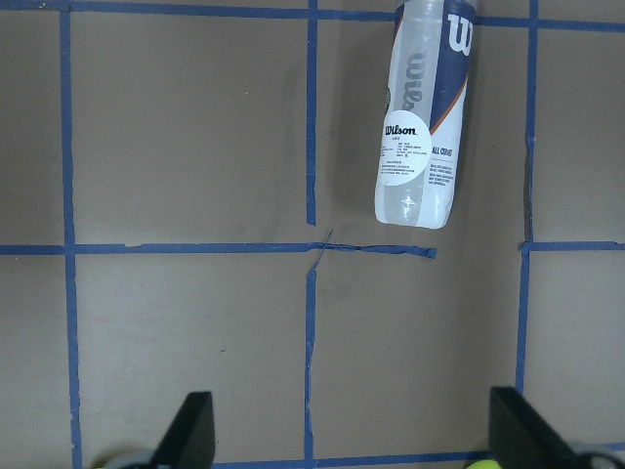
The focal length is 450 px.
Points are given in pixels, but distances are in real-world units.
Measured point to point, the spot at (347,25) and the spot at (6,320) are 46.1 centimetres apart.
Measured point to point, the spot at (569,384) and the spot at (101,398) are 52.1 centimetres apart.
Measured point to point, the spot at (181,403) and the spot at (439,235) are 33.1 centimetres apart.
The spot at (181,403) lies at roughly 48.3 centimetres from the camera.
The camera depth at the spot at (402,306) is 49.7 centimetres.
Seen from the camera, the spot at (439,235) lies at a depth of 49.5 centimetres.
